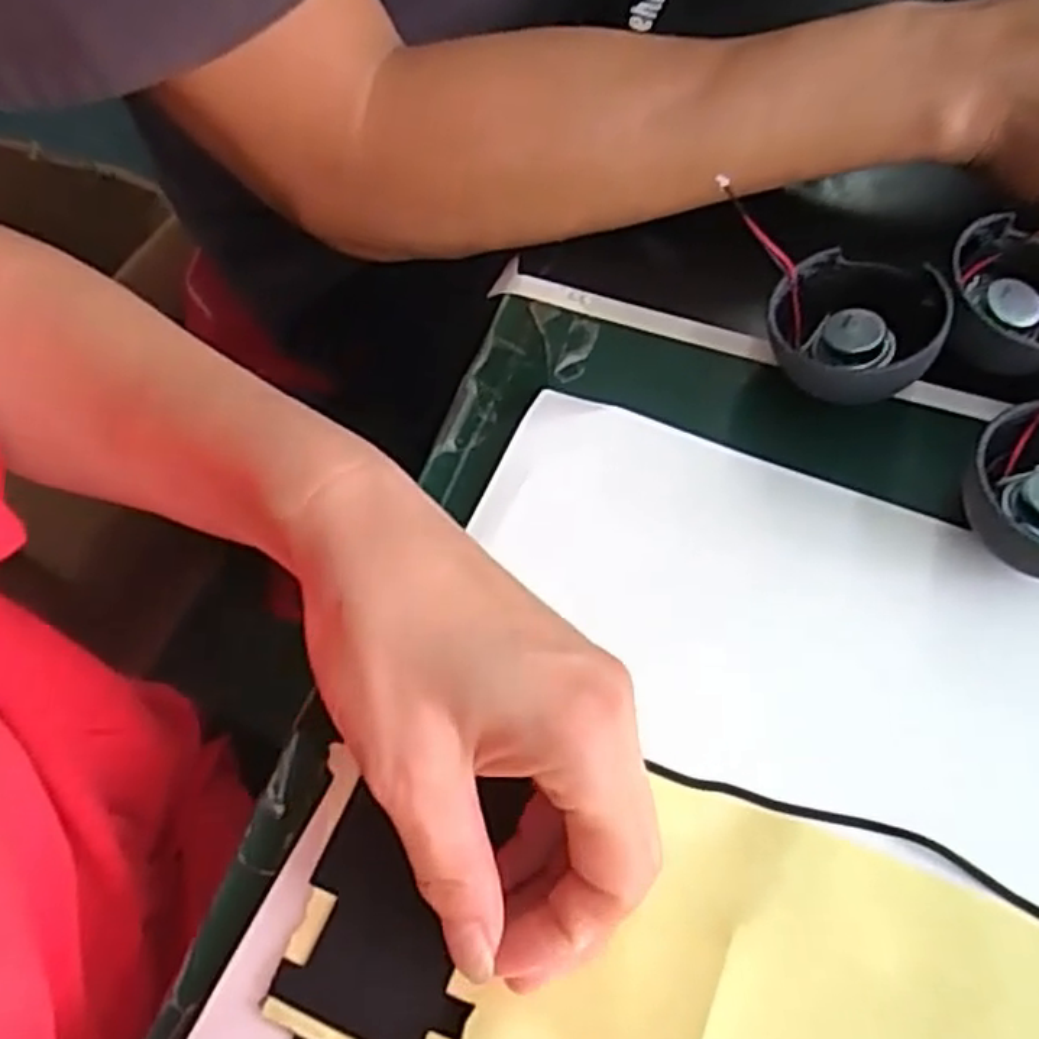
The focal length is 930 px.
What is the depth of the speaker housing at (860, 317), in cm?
34.9
